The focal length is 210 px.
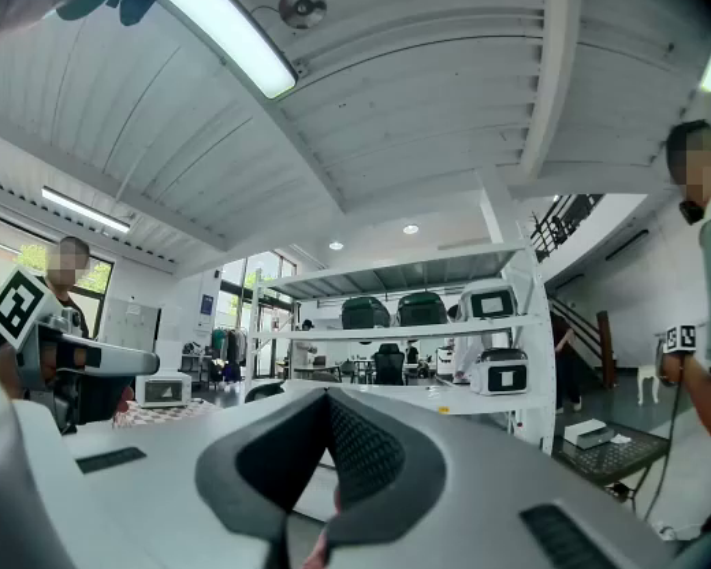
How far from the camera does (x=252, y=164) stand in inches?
63.05

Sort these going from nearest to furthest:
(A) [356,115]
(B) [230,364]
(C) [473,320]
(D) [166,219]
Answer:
1. (C) [473,320]
2. (A) [356,115]
3. (D) [166,219]
4. (B) [230,364]

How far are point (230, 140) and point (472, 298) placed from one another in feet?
6.868

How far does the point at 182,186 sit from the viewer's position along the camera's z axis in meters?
1.649

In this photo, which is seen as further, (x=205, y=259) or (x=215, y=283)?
(x=215, y=283)

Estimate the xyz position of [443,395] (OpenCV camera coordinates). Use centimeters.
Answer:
(54.7, 66.7, 112.5)

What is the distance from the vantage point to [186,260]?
10.850ft

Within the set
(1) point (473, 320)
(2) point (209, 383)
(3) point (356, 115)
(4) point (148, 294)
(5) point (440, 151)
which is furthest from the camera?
(2) point (209, 383)

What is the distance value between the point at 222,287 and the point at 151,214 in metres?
3.278

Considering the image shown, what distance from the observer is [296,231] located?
2.306 meters

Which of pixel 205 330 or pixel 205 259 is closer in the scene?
pixel 205 259

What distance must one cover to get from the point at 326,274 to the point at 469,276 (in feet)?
3.601

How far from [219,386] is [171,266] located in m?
2.950

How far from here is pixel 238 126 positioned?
1.213 metres

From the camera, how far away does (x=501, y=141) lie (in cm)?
136.8

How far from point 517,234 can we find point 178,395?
3.013m

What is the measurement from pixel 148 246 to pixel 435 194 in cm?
467.6

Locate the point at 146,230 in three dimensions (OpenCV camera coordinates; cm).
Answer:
(-325.5, -90.0, 227.1)

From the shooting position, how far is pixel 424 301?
51.28 inches

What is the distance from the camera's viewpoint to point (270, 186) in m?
1.899

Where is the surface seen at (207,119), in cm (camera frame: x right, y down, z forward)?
(-107.6, -127.0, 108.2)

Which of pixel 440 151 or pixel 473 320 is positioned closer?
pixel 473 320

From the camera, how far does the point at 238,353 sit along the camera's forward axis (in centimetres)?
457.7
